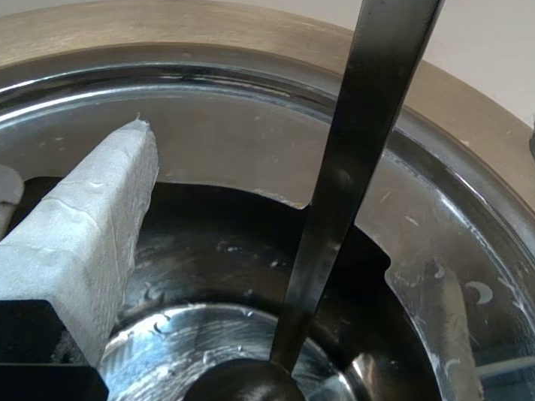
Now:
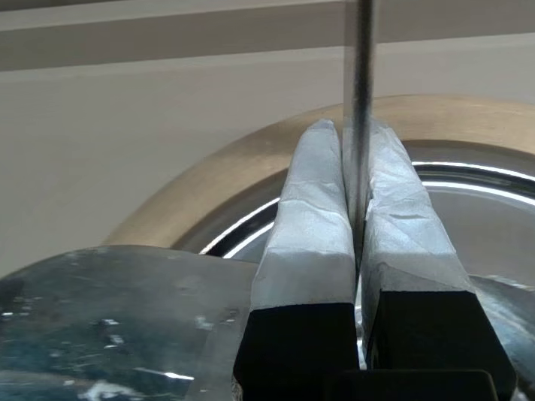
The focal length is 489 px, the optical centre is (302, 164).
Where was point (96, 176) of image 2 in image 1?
out of view
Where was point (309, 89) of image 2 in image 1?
out of view
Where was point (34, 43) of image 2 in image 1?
out of view
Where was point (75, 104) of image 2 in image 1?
out of view
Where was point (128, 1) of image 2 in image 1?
out of view
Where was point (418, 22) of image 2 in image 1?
out of view
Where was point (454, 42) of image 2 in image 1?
out of view
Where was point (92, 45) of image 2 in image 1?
out of view
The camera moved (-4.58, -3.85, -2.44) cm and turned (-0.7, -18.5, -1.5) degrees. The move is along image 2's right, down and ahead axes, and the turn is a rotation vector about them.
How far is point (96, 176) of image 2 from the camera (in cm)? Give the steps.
Same point in image 1: out of view, so can't triangulate
Depth by eye ≈ 24.3 cm
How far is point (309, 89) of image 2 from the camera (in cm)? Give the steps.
Same point in image 1: out of view, so can't triangulate
Depth by eye ≈ 25.9 cm
